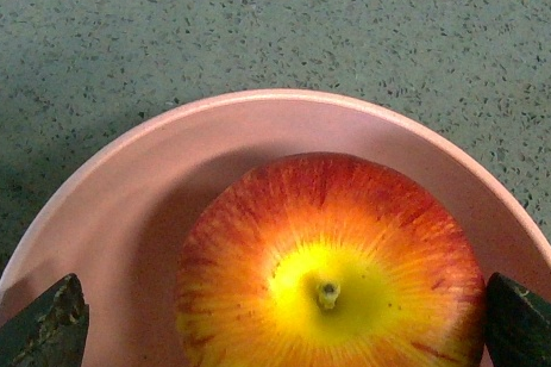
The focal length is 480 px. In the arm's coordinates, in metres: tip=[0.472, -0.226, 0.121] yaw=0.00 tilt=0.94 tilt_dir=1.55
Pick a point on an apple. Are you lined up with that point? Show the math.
Apple: pixel (331, 305)
Going straight down, the gripper lands at: (274, 280)
Gap right in the picture: about 0.009 m
Gap up in the picture: about -0.007 m
Picture right, in the arm's axes = (cos(yaw), sin(yaw)) = (cos(0.00), sin(0.00)) = (1.000, 0.000)
Picture up, in the arm's axes = (-sin(yaw), cos(yaw)) = (0.000, 1.000)
Move = gap right * picture right + gap up * picture up = 0.009 * (1.000, 0.000) + (-0.007) * (0.000, 1.000) = (0.009, -0.007) m
New position = tip + move = (0.472, -0.226) + (0.009, -0.007) = (0.481, -0.233) m
Length of the move = sqrt(0.009^2 + (-0.007)^2) = 0.011 m
Lined up (within 0.02 m)? 0.011 < 0.02, so yes
